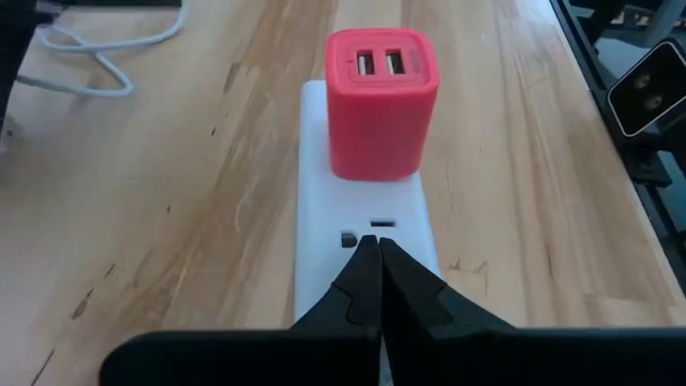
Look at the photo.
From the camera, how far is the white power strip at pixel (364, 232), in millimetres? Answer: 112mm
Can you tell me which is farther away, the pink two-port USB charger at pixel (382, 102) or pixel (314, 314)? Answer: the pink two-port USB charger at pixel (382, 102)
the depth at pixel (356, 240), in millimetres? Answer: 110mm
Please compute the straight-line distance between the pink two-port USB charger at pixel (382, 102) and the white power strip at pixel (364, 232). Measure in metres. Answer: 0.041m
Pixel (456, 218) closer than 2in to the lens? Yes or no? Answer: no
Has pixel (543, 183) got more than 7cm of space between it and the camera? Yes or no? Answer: yes
